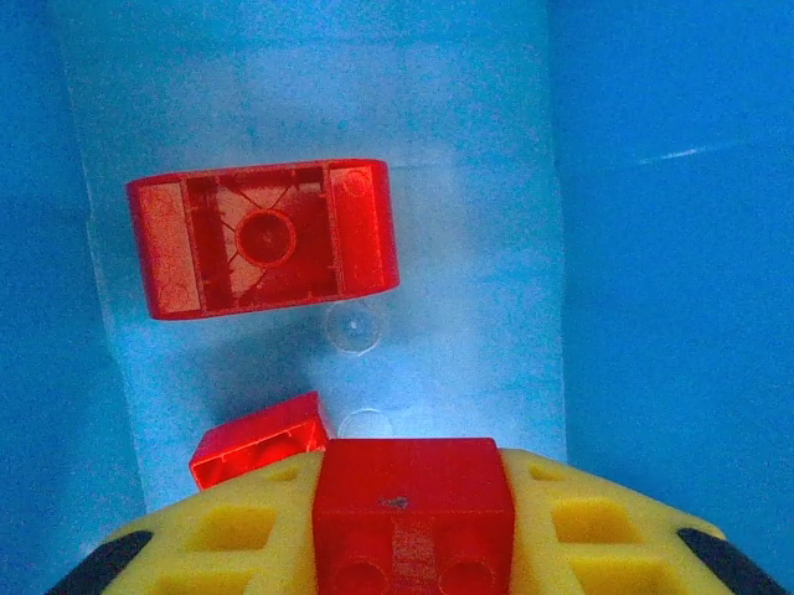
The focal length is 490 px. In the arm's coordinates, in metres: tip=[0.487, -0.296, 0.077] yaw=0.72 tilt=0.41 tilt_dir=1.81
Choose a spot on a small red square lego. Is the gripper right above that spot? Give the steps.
Small red square lego: pixel (414, 515)
Where the gripper would land: (409, 481)
Gap right in the image ≈ -0.004 m
Gap up in the image ≈ 0.006 m (measured in the arm's xy plane; from this camera angle, the point appears below the landing spot)
Image right, in the arm's axes = (cos(yaw), sin(yaw)) = (cos(0.72), sin(0.72)) = (0.752, 0.659)
Image up, in the arm's axes = (-sin(yaw), cos(yaw)) = (-0.659, 0.752)
Move = gap right * image right + gap up * image up = -0.004 * (0.752, 0.659) + 0.006 * (-0.659, 0.752) = (-0.007, 0.002) m
Goal = tip + move = (0.487, -0.296) + (-0.007, 0.002) = (0.480, -0.294) m
Distance to move = sqrt((-0.007)^2 + 0.002^2) = 0.007 m
Lined up (within 0.02 m)? 0.007 < 0.02, so yes
